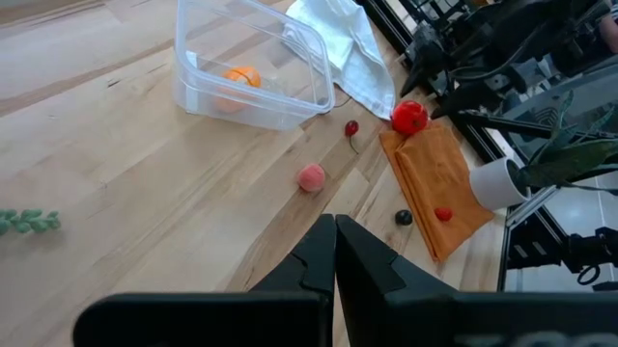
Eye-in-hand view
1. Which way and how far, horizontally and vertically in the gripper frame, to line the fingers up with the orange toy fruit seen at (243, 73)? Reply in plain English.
Go 9.0 centimeters to the left and 4.4 centimeters up.
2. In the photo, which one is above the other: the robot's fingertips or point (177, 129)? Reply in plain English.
In the photo, point (177, 129) is above the robot's fingertips.
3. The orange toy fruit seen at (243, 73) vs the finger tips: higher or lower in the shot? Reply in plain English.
In the shot, the orange toy fruit seen at (243, 73) appears higher than the finger tips.
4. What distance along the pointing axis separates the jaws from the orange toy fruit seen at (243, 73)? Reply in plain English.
Approximately 28.9 centimeters.
